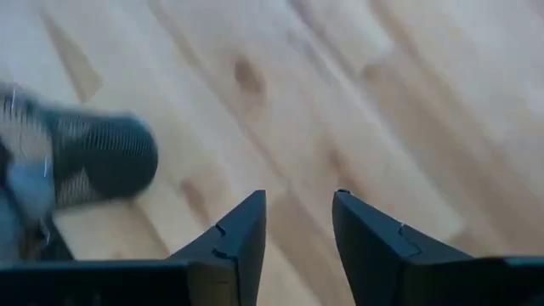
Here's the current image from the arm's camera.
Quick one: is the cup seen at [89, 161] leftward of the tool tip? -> yes
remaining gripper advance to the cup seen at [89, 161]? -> 0.078m
